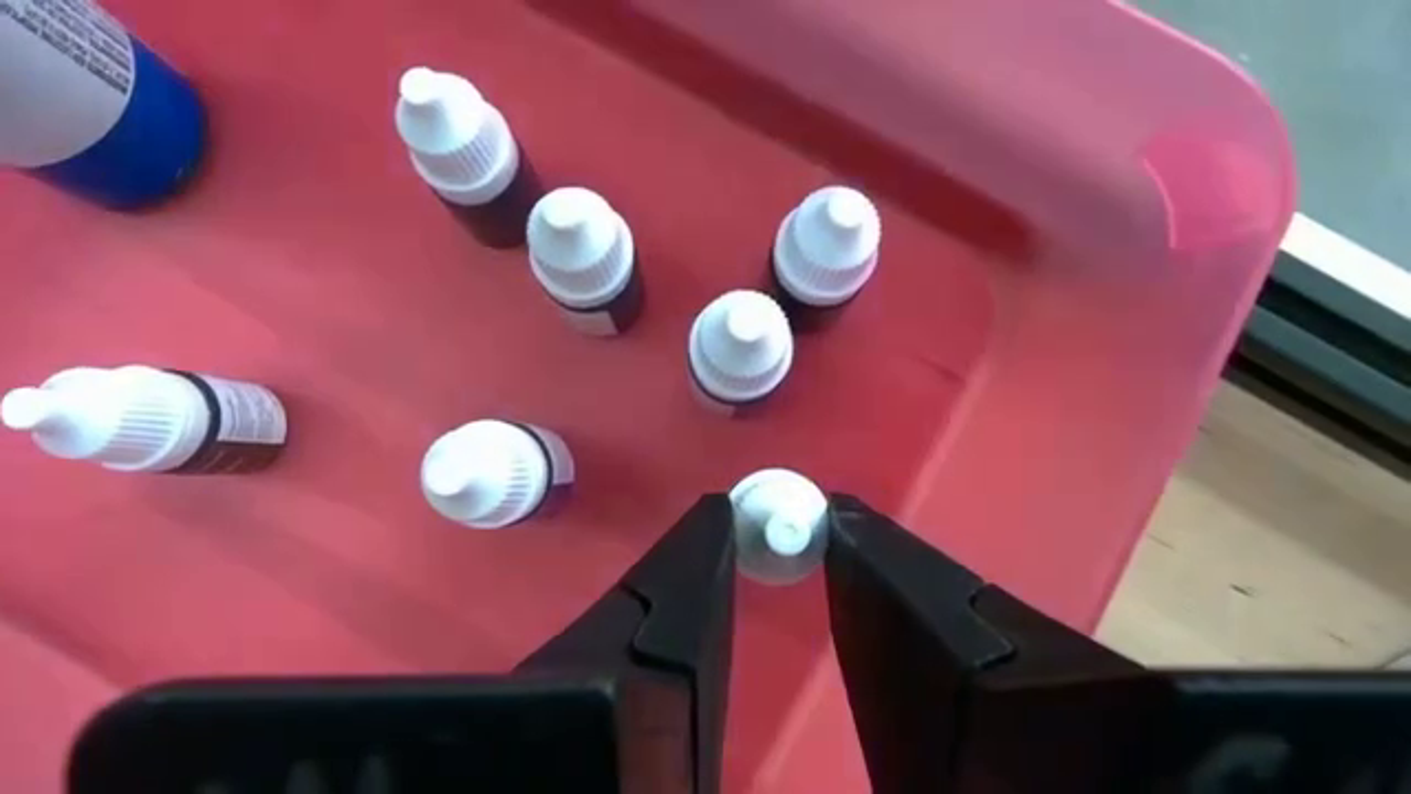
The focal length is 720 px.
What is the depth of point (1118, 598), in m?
0.15
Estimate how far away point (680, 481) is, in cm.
14.8
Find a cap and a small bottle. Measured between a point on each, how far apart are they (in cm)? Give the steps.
Cap: at (830, 230), depth ≈ 10.7 cm
Small bottle: at (128, 417), depth ≈ 10.8 cm
Offset in the image plane ≈ 11.0 cm
Depth offset = 10.8 - 10.7 = 0.1 cm
Distance = √(offset in the image plane² + depth offset²) = √(11.0² + 0.1²) = 11.0 cm
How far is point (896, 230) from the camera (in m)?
0.15
